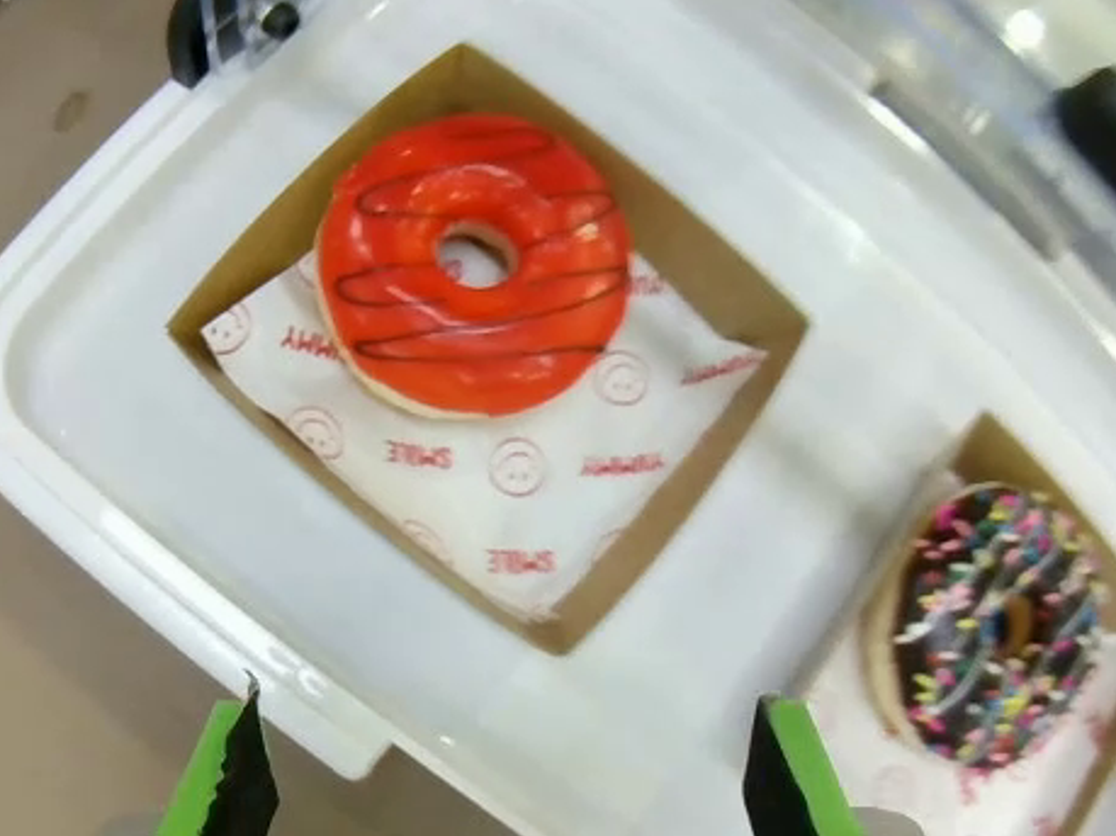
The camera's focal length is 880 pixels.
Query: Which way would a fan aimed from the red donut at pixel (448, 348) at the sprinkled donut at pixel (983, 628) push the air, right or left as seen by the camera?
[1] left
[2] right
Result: [2]
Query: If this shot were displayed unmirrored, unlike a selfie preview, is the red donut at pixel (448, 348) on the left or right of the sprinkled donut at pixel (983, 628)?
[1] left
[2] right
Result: [1]
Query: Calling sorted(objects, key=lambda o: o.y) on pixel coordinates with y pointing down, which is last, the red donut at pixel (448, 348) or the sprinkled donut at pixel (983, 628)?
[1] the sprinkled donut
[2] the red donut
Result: [1]
